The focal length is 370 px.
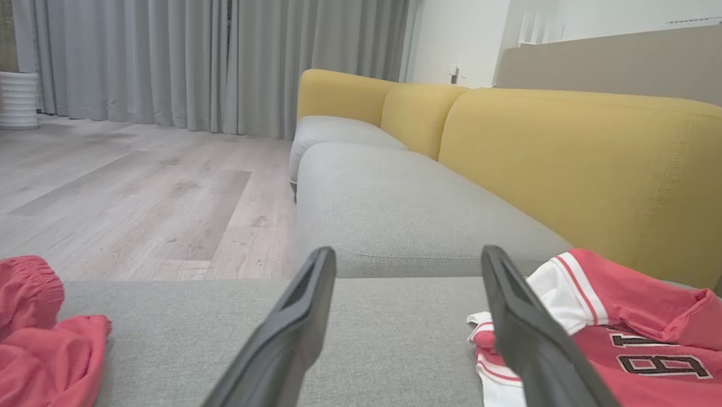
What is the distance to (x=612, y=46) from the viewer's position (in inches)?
44.83

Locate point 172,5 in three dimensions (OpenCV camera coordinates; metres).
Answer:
(-1.514, -1.600, 3.217)

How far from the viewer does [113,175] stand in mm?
1940

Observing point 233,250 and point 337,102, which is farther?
point 337,102

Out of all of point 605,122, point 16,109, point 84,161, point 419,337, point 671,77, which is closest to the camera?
point 419,337

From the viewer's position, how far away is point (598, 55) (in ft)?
3.917

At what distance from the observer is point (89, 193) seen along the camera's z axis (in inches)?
65.21

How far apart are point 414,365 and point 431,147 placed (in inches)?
61.63

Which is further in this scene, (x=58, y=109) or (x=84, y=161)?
(x=58, y=109)

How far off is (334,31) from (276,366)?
3.753m

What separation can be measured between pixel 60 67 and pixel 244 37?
1.456m

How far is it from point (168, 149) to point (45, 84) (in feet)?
4.880

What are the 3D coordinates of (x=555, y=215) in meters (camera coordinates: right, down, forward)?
(0.491, 0.028, 0.877)

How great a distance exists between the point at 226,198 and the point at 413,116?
105.7 cm

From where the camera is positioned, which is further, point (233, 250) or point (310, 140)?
point (310, 140)

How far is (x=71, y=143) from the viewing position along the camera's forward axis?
2430 mm

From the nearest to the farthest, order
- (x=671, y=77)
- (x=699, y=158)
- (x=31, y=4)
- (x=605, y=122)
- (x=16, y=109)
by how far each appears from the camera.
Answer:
(x=699, y=158) < (x=605, y=122) < (x=671, y=77) < (x=16, y=109) < (x=31, y=4)

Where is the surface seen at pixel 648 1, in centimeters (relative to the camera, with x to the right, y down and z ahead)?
(108.3, -76.9, 127.8)

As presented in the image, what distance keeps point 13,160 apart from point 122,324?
2273 millimetres

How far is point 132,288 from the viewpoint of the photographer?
1.270 feet

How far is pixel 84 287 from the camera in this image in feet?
1.252

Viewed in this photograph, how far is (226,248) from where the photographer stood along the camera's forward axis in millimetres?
1304

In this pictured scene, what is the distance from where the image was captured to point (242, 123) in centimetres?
355.9
